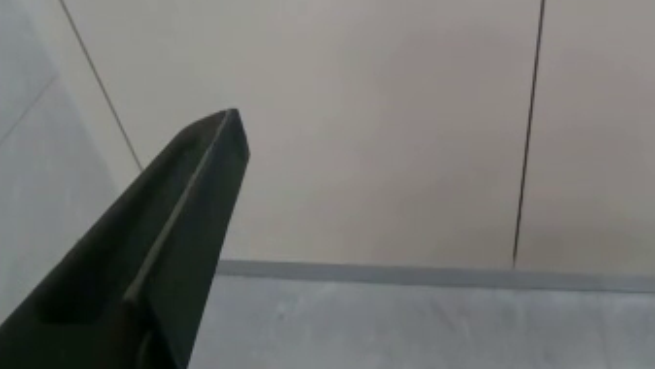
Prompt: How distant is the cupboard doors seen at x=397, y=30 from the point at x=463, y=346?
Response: approximately 43.9 cm

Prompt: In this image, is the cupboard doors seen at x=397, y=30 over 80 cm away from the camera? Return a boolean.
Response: false

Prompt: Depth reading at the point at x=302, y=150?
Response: approximately 61.8 cm

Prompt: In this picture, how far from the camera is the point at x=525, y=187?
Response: approximately 61.0 cm

